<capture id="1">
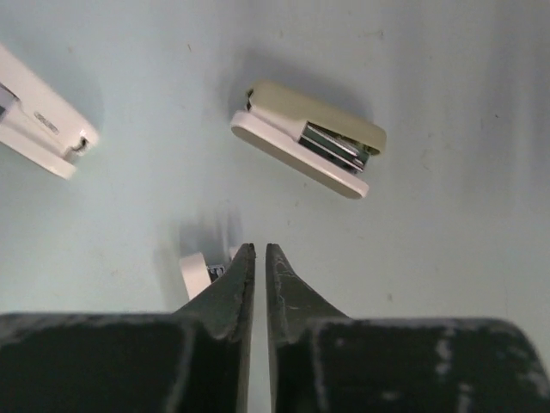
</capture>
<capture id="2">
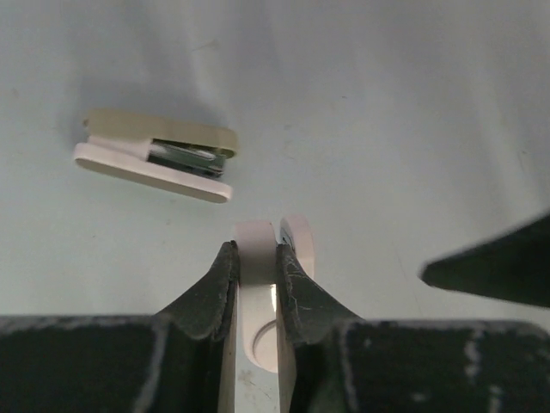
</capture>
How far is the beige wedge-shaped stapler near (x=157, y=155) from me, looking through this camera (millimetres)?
247 mm.
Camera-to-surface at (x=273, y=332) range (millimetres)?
151 mm.
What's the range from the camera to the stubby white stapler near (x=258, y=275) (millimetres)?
141 mm.
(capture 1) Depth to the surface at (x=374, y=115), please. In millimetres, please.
288 mm.
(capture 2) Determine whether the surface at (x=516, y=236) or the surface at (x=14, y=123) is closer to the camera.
The surface at (x=516, y=236).
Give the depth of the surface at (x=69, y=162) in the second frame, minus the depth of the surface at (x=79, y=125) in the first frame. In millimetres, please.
38 mm.
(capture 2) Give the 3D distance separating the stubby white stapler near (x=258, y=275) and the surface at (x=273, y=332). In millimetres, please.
28 mm.
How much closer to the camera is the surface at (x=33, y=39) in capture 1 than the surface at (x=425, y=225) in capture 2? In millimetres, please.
124 mm.
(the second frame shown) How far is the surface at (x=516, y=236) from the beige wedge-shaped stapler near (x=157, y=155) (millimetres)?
210 mm.
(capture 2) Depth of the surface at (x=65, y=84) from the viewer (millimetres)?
253 mm.
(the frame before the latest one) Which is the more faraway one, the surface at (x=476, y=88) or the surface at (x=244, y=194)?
The surface at (x=476, y=88).
